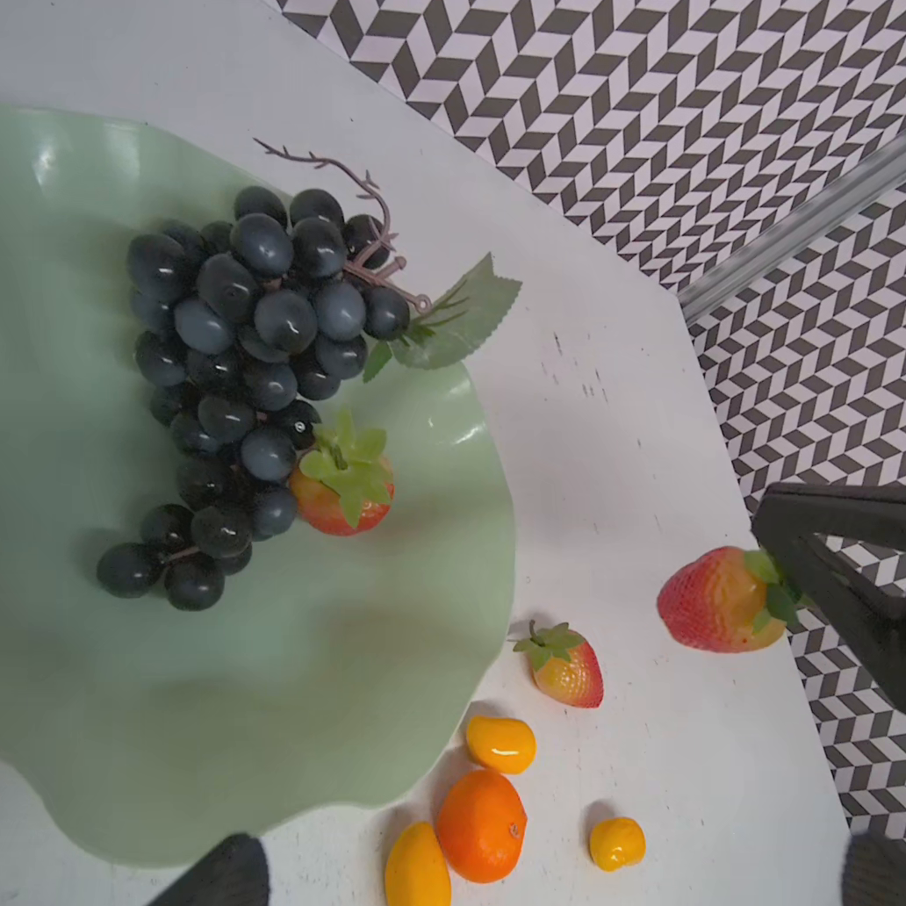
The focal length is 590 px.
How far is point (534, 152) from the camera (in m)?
0.536
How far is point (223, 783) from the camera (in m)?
0.163
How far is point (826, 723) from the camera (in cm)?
68.4
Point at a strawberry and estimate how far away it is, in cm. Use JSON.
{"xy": [562, 656], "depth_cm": 31.8}
